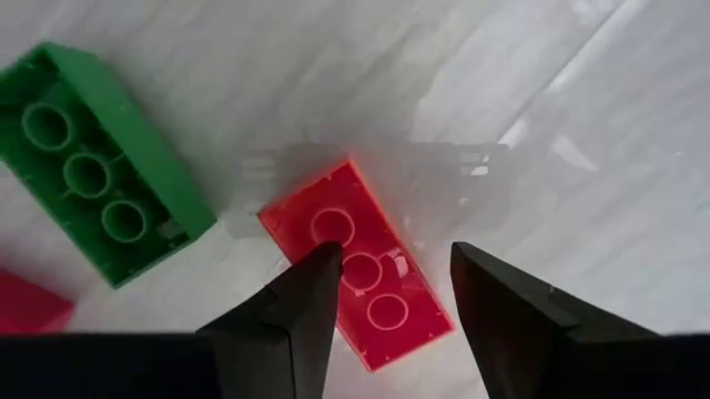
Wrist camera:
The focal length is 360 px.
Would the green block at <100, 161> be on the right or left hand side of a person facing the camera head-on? Right
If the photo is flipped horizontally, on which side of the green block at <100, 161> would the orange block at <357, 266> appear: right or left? Left
